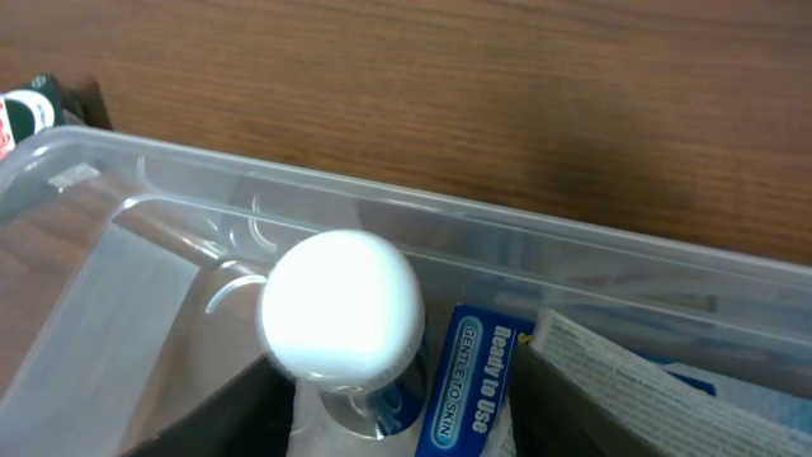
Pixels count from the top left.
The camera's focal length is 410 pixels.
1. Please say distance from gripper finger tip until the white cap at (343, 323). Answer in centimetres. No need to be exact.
4 cm.
